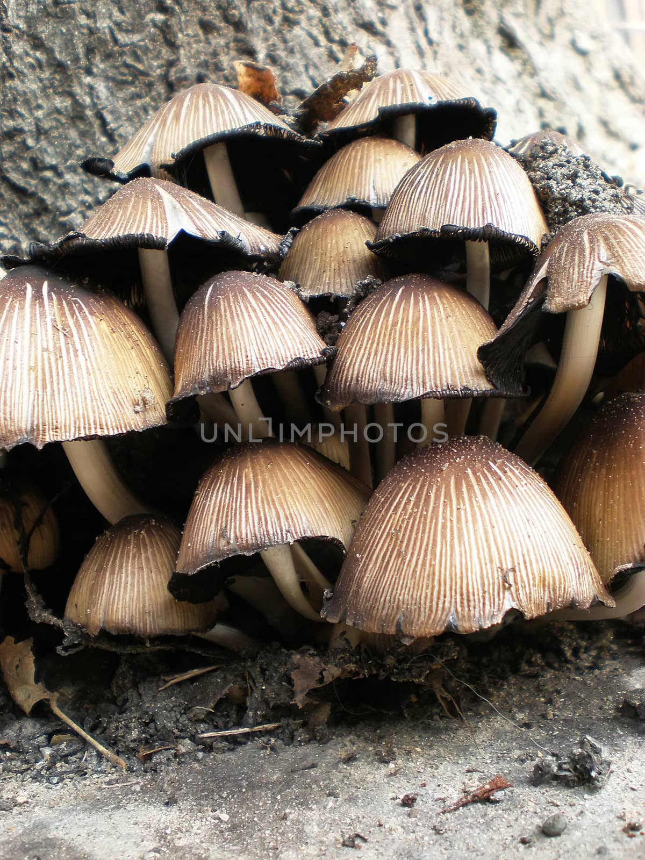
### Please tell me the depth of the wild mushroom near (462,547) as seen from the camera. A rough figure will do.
12 cm

